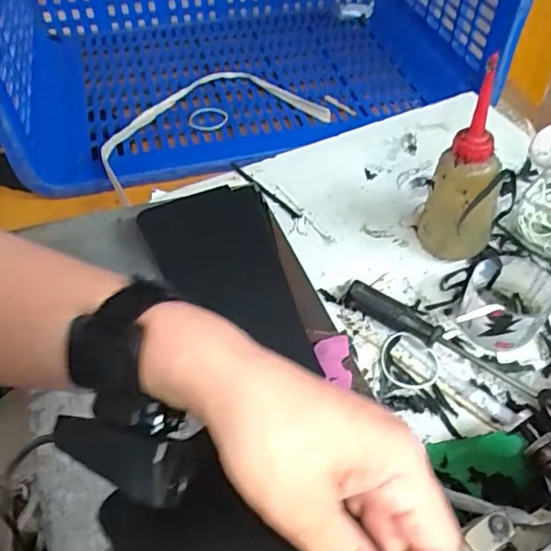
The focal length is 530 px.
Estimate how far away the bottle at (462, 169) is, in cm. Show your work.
Edges: (498, 54), (431, 255)
Actual span ≈ 18.6 cm
Span in the image = √((498 - 431)² + (255 - 54)²) = 212 px
Depth = focal length × actual span / span in the image = 530 × 18.6 / 212 = 46.5 cm
